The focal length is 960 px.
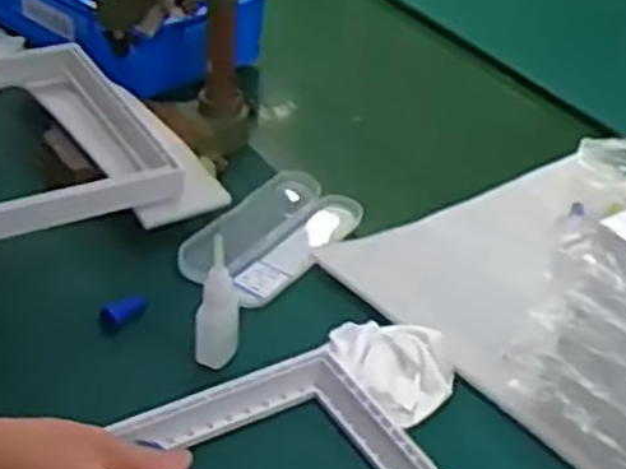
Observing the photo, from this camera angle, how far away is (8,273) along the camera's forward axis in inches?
28.90

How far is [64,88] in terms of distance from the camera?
919mm

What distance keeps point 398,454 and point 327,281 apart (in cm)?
20.8

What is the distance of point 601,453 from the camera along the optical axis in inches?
24.06

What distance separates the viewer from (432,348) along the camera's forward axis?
71.5 cm

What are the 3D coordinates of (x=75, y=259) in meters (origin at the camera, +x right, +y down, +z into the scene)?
(-0.191, 0.020, 0.763)

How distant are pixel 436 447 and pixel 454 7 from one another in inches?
39.36

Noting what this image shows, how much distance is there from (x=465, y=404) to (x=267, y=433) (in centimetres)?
14.9

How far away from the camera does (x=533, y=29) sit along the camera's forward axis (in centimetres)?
152.3

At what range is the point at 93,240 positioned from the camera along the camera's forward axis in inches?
30.47

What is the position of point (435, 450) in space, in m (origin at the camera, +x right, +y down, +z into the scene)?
(0.085, 0.150, 0.663)

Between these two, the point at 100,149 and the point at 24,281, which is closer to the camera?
the point at 24,281

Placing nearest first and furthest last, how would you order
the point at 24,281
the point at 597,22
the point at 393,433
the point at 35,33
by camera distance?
1. the point at 393,433
2. the point at 24,281
3. the point at 35,33
4. the point at 597,22

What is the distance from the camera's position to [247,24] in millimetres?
1044

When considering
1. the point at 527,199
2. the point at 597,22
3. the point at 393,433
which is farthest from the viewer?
the point at 597,22

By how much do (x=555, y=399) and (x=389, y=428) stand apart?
11.0cm

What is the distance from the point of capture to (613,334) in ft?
1.947

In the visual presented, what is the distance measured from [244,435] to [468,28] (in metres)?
1.022

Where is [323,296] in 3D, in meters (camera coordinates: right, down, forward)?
(0.008, 0.051, 0.792)

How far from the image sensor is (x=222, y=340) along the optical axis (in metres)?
0.707

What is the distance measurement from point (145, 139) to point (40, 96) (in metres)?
0.210

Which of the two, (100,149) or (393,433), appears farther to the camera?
(100,149)

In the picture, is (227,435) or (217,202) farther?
(217,202)
